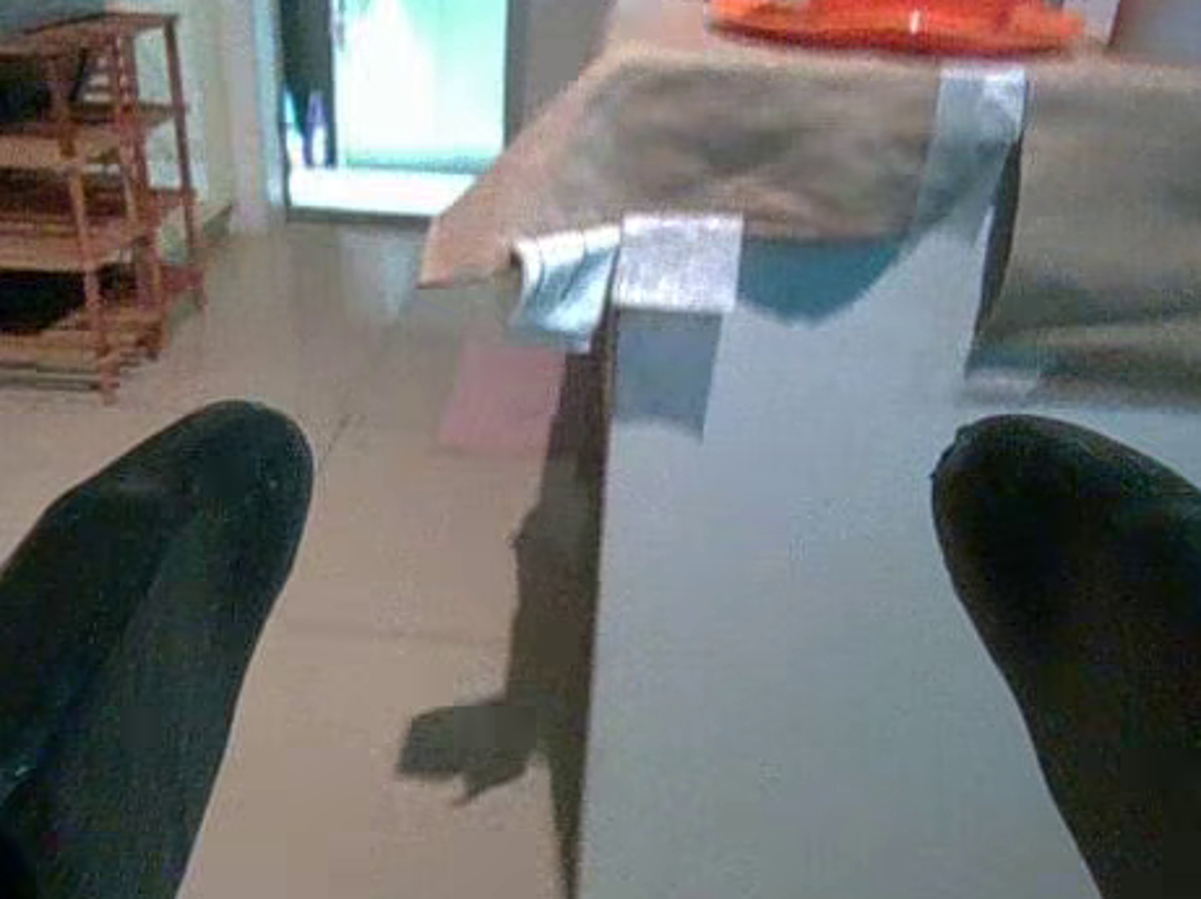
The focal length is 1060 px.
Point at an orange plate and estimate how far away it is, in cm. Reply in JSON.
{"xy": [1038, 32], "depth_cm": 59.6}
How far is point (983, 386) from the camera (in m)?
0.661
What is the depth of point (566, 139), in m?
0.579
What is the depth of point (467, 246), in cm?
58.0
